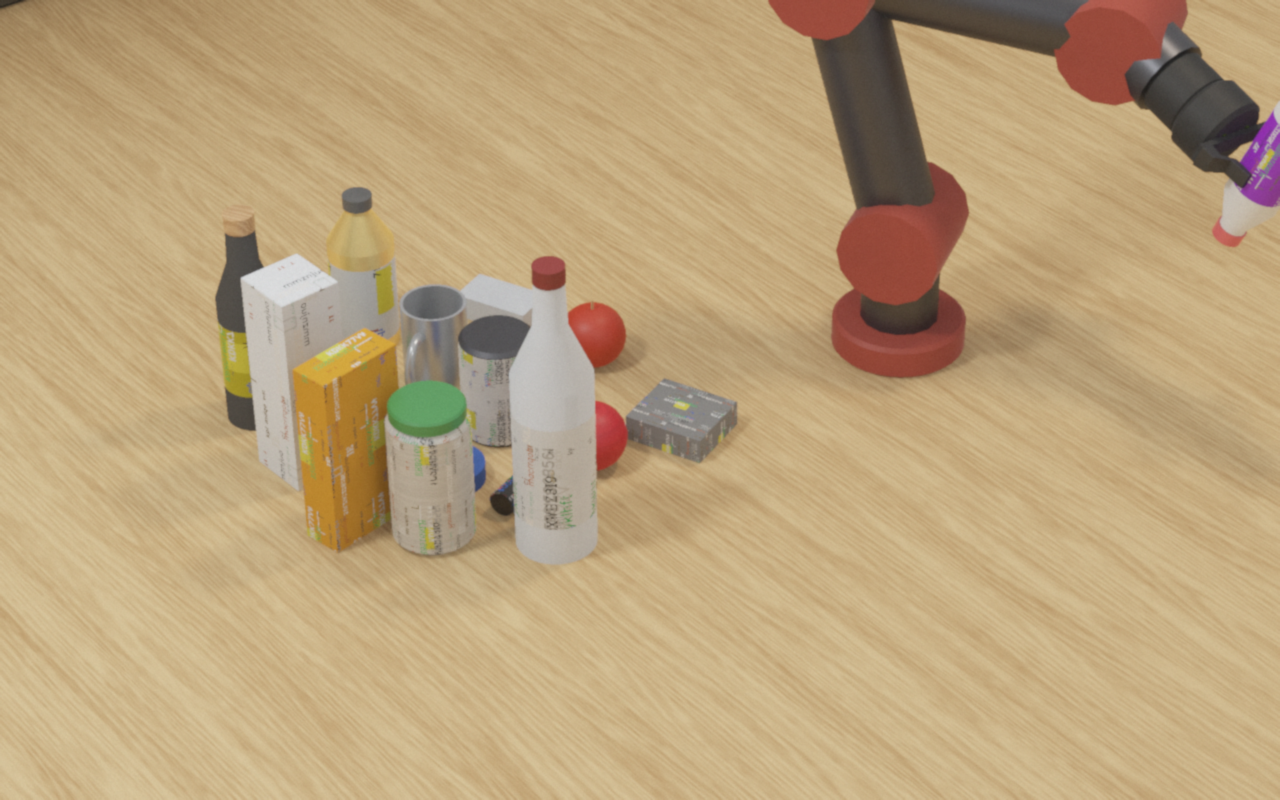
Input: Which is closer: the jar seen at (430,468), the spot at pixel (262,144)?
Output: the jar seen at (430,468)
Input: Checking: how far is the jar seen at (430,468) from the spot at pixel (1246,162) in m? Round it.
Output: 0.8 m
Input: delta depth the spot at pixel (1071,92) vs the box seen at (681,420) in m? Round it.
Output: 0.6 m
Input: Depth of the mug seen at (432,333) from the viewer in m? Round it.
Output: 2.9 m
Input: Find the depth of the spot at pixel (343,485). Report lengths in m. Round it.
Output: 2.7 m
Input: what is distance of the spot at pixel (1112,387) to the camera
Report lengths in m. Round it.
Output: 2.9 m
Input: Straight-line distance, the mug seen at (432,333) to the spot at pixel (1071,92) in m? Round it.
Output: 0.9 m
